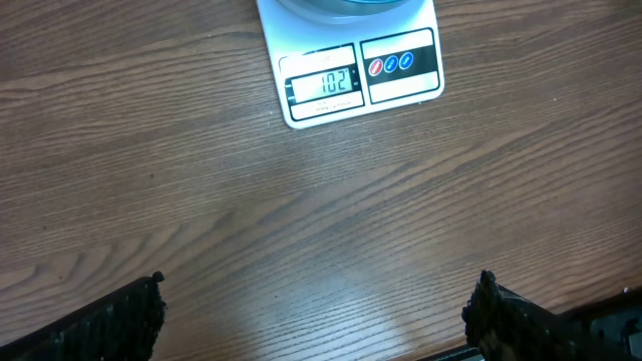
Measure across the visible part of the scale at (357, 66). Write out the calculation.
Real size ≈ 15.2 cm
Edge pixels: (272, 66), (437, 29)
Size in the image = √((437 − 272)² + (66 − 29)²) = 169 px
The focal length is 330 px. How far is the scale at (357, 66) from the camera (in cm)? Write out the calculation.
Distance = focal length × real size / size in the image = 330 × 15.2 / 169 = 29.7 cm
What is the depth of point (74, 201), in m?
0.295
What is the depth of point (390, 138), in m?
0.318
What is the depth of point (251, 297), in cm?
31.9
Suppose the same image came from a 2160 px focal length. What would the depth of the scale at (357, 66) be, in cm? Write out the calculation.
Distance = focal length × real size / size in the image = 2160 × 15.2 / 169 = 194.3 cm
